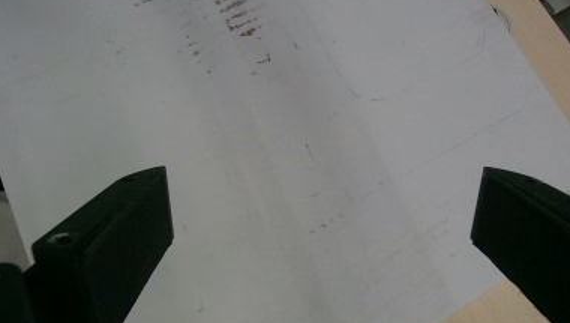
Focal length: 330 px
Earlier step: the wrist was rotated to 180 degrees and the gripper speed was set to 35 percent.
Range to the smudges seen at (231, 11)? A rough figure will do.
0.32 meters

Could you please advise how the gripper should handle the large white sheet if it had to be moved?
Gently, by an edge.

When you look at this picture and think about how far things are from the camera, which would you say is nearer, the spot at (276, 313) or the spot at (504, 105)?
The spot at (276, 313)

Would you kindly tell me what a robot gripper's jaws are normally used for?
They are normally used to grasp and hold objects.

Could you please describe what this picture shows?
Two dark gripper jaws are held open over a white, marked sheet lying on a light wood-coloured surface.

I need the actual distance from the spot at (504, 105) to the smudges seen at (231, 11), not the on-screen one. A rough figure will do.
0.29 meters

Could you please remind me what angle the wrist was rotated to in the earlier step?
180 degrees

